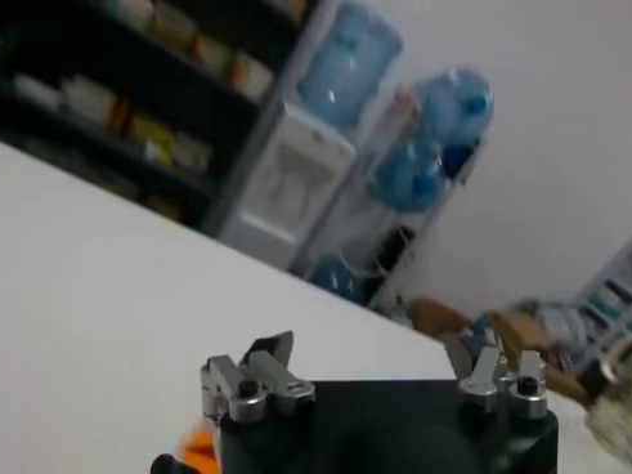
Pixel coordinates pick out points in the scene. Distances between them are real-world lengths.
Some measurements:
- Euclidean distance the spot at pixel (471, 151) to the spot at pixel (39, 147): 1.63 m
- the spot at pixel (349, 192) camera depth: 2.03 m
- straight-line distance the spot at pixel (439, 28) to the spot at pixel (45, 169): 1.69 m
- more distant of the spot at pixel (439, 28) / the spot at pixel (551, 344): The spot at pixel (551, 344)
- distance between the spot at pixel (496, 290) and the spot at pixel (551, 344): 0.41 m
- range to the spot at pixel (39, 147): 1.66 m
